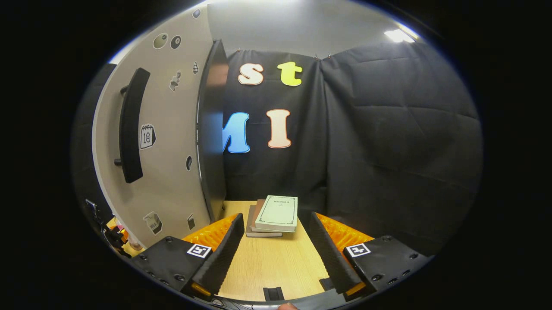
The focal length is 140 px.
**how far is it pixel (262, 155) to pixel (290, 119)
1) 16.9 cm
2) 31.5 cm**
2) 31.5 cm

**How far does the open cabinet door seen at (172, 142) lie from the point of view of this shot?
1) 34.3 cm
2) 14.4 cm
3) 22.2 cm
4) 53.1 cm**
3) 22.2 cm

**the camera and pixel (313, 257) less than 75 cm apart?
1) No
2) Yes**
2) Yes

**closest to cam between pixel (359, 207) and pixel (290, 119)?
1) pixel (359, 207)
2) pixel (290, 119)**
1) pixel (359, 207)

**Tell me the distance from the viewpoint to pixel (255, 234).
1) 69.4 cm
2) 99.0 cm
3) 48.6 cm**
3) 48.6 cm

